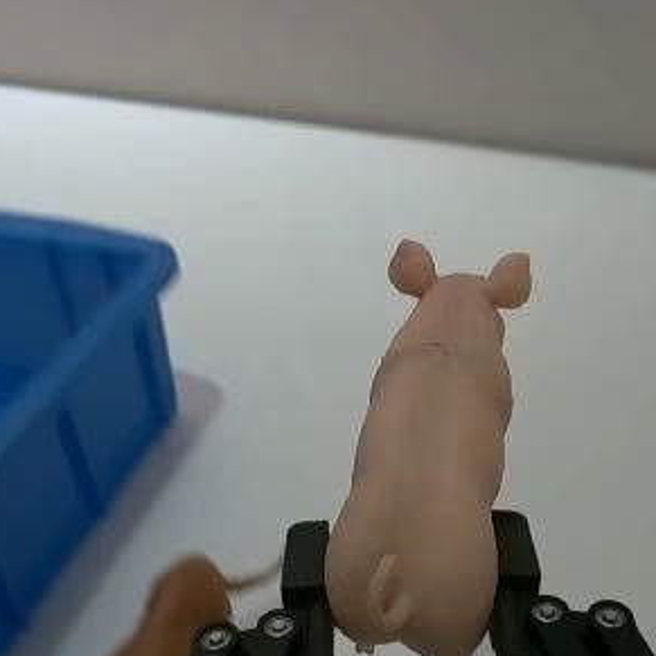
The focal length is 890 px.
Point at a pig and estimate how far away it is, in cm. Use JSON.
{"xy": [413, 539], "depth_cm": 15.1}
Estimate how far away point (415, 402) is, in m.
0.169
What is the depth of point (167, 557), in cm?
29.8
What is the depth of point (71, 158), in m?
0.525
